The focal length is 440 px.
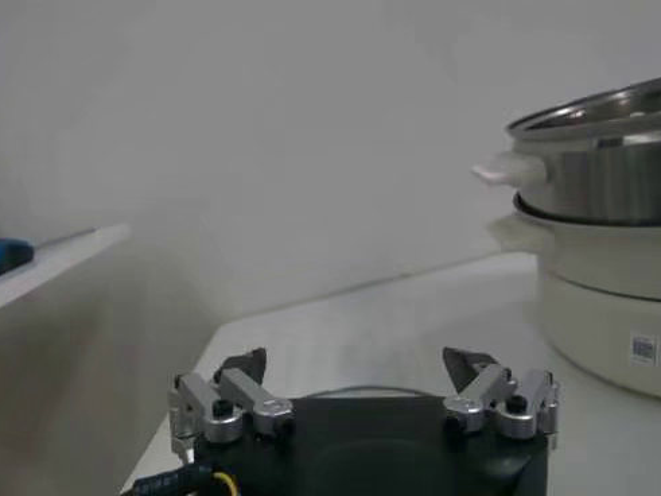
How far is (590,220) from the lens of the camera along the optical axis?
0.324m

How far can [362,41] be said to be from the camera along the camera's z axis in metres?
0.632

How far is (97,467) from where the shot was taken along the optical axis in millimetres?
827

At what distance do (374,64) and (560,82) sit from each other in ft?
0.893

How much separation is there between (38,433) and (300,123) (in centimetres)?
74.0

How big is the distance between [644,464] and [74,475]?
0.930 metres

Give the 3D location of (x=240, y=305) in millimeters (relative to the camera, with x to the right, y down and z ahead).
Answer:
(-152, 96, 744)

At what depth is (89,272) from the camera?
73.0 cm

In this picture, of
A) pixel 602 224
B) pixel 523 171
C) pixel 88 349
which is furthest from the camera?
pixel 88 349

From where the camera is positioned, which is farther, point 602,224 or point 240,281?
point 240,281

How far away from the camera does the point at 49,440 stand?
0.814m

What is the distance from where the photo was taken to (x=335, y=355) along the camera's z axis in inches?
21.31

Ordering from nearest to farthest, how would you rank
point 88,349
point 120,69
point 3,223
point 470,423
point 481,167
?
point 470,423 → point 481,167 → point 120,69 → point 3,223 → point 88,349

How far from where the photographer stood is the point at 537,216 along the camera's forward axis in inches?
14.55

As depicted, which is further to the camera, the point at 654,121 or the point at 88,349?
the point at 88,349

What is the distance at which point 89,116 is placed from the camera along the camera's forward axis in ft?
2.185

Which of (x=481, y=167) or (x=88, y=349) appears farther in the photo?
(x=88, y=349)

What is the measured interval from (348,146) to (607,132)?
419 mm

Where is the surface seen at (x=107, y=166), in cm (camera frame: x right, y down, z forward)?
(-34.7, -12.6, 68.6)

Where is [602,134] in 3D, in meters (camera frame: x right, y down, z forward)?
(0.183, -0.076, 0.295)

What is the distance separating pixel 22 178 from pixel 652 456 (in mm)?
845

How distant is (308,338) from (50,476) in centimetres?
63.9

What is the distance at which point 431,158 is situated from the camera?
675 millimetres
